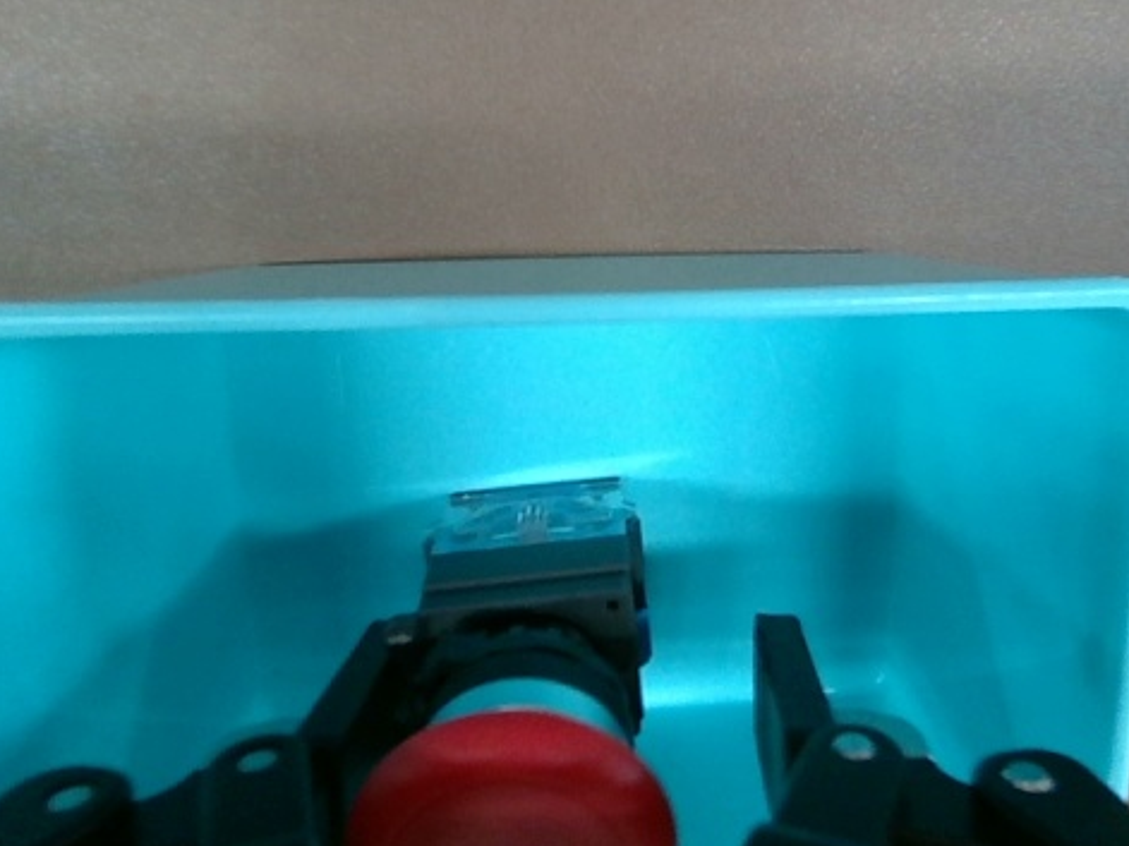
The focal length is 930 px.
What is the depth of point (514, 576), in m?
0.151
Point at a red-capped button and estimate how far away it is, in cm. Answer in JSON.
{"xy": [511, 816], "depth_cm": 10.0}
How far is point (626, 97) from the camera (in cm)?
16.7
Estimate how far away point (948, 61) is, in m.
0.170
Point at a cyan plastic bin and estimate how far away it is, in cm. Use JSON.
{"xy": [65, 446], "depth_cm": 12.7}
